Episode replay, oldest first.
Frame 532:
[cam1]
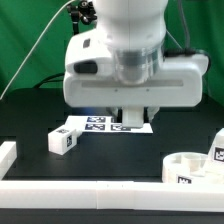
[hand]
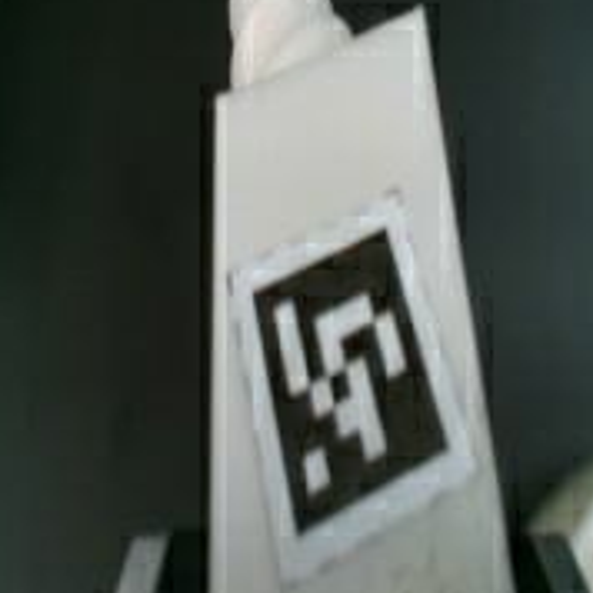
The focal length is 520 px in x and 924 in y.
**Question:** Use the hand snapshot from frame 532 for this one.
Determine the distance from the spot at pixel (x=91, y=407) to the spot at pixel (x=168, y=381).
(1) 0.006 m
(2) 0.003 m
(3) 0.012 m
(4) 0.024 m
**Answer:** 4

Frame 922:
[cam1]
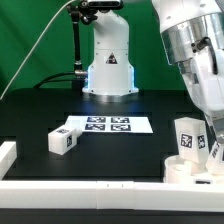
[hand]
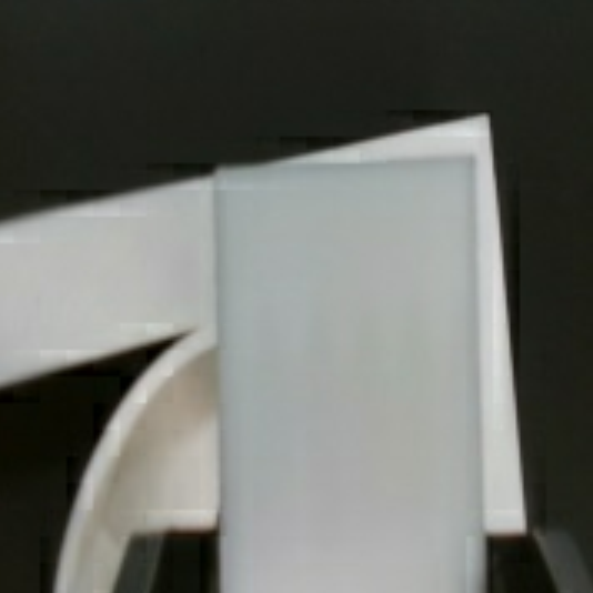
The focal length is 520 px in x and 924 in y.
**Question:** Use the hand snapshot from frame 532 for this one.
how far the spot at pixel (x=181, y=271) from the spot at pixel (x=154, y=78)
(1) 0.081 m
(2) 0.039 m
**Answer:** 2

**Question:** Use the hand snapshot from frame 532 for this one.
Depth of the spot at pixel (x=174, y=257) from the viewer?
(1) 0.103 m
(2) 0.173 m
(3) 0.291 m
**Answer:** 2

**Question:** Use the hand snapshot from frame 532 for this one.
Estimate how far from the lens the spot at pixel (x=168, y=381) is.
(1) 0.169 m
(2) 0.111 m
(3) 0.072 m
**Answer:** 1

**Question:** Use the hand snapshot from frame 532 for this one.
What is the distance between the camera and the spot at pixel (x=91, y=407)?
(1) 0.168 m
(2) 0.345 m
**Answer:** 1

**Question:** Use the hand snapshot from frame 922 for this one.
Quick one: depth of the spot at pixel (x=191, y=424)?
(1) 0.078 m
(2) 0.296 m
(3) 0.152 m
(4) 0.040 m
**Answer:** 3

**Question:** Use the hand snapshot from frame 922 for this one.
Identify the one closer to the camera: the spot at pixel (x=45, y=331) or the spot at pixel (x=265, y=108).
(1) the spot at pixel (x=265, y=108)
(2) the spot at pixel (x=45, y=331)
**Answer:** 2

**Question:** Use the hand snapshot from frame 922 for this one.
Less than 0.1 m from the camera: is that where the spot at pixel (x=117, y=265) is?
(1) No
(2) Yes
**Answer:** 1

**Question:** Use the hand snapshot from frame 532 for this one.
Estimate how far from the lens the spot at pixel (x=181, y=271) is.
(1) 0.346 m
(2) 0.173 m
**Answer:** 2

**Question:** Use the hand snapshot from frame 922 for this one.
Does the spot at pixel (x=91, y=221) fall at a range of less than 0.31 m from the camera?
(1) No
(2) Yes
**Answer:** 2

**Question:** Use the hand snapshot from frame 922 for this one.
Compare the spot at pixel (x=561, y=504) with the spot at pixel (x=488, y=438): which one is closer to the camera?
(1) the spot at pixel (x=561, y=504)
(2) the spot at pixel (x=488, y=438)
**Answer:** 2

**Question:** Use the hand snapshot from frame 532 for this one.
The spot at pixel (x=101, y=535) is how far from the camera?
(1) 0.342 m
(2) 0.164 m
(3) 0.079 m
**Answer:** 2

